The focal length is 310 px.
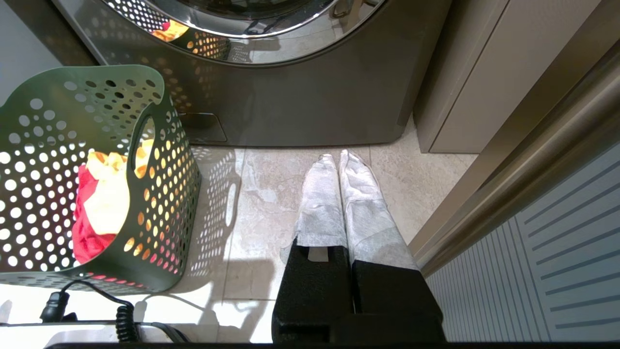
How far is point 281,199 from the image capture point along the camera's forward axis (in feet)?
2.546

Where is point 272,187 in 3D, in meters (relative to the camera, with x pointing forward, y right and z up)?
(0.793, -0.098, -0.032)

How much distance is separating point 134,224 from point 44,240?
0.885ft

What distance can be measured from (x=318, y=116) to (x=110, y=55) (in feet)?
1.446

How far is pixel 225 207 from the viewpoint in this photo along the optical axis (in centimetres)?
77.2

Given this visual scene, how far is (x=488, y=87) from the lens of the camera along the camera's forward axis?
2.015 feet

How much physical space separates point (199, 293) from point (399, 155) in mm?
585

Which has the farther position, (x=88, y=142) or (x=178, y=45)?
(x=88, y=142)

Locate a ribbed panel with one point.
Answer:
(557,242)

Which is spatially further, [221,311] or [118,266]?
[221,311]

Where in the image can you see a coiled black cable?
[123,315]

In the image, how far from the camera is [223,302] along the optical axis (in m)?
0.659

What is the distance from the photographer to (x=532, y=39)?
0.517m

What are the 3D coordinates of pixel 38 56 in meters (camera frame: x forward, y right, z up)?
(0.626, -0.551, 0.237)

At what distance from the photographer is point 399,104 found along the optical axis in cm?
70.0

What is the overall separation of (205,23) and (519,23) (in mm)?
507

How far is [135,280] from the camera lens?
21.07 inches

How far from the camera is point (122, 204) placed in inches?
22.92

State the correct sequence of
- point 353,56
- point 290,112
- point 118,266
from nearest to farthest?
point 118,266, point 353,56, point 290,112

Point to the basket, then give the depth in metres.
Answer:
(73, 97), 0.621 metres
